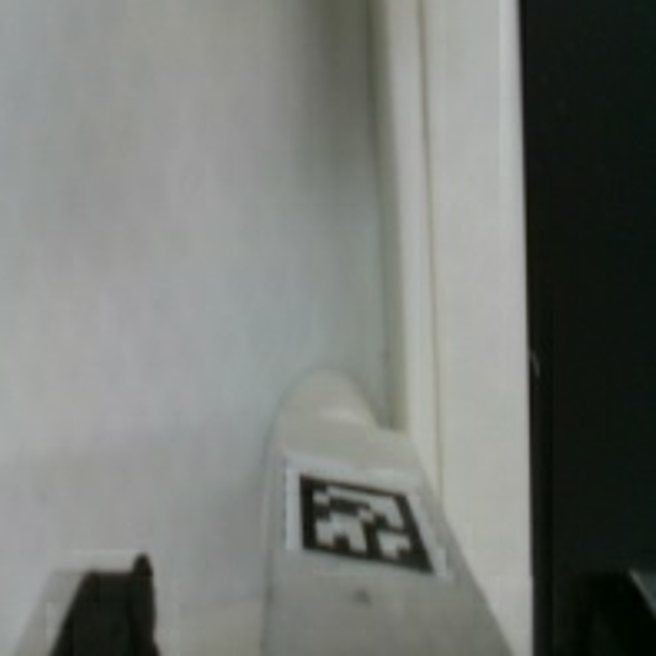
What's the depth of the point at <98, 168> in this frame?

The depth is 13.7 centimeters.

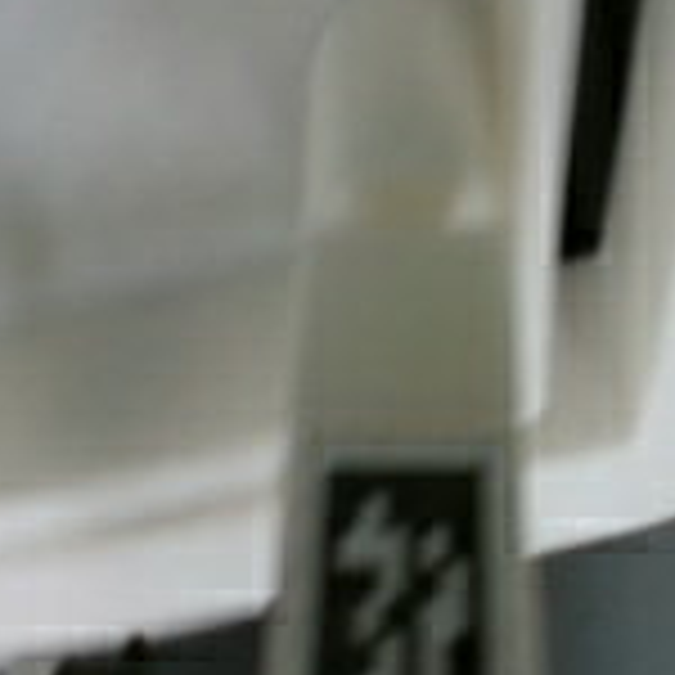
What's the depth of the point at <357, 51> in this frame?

The depth is 12.5 centimeters.

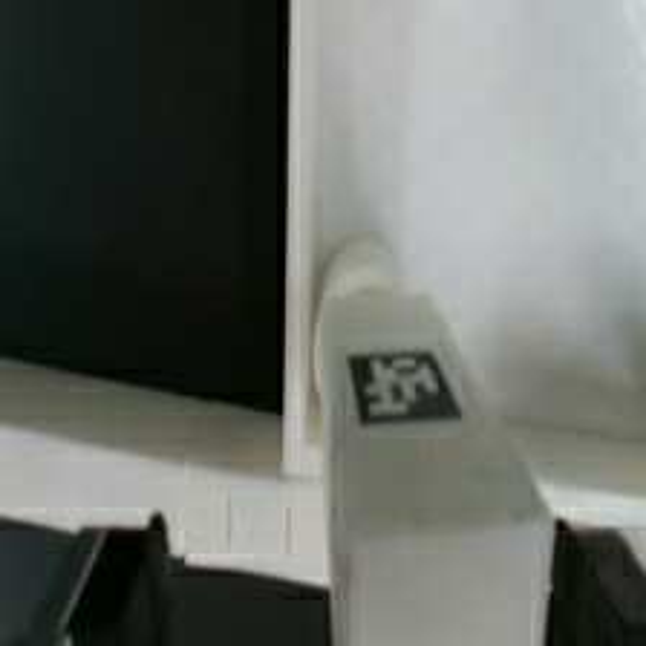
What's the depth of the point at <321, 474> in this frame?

The depth is 15.2 centimeters.

